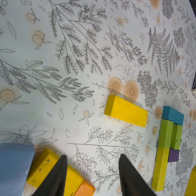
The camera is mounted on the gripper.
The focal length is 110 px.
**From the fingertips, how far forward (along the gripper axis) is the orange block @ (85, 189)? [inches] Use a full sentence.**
The fingertips would draw even with the orange block @ (85, 189) after a forward move of 0.5 in.

